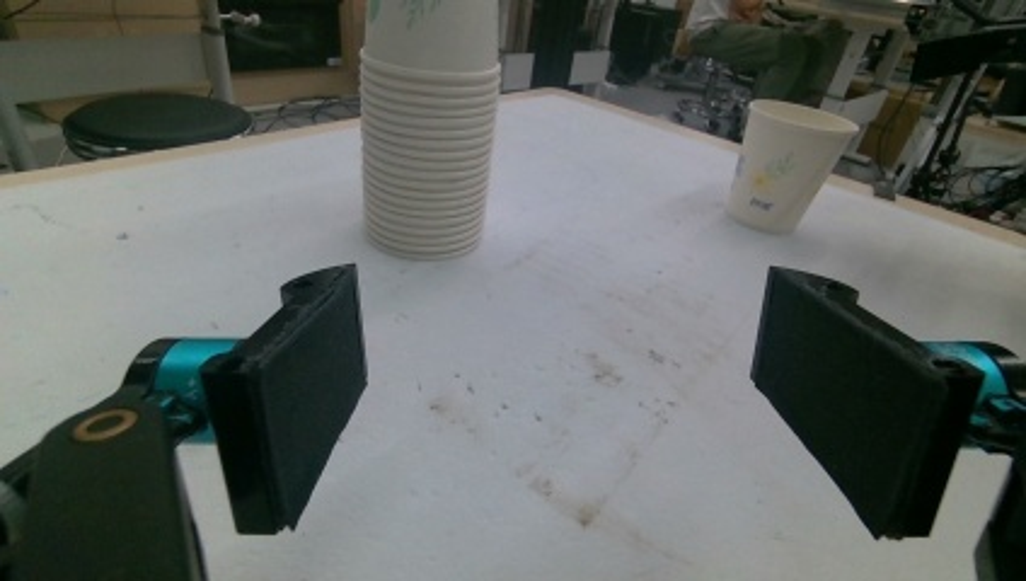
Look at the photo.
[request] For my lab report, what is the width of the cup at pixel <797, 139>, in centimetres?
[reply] 5.7 centimetres.
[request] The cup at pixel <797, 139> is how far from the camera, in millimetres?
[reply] 345 millimetres.
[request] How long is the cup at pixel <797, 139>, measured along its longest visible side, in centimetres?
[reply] 9.4 centimetres.
